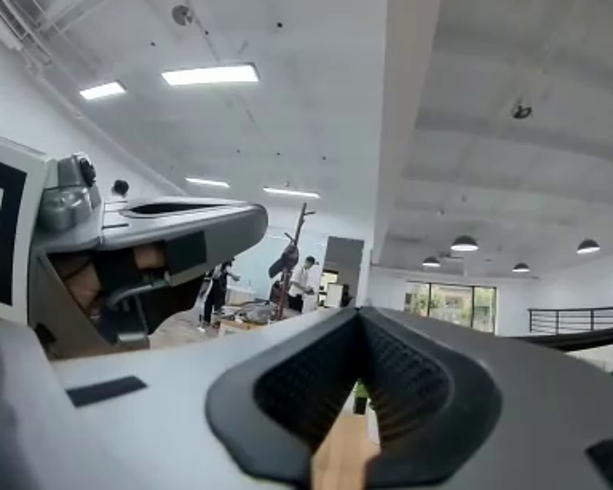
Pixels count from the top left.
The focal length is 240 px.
<question>Tell me: pixel 412,162 or pixel 458,273, which is nearer the camera?</question>
<answer>Pixel 412,162.</answer>
<question>please estimate depth for pixel 315,154</question>
<answer>4.55 m.</answer>
<question>Estimate the camera's range to pixel 261,51.</question>
<answer>2.41 m.</answer>
<question>For my depth test, please say which of pixel 527,133 and pixel 505,326 is the farther object.</question>
<answer>Pixel 505,326.</answer>
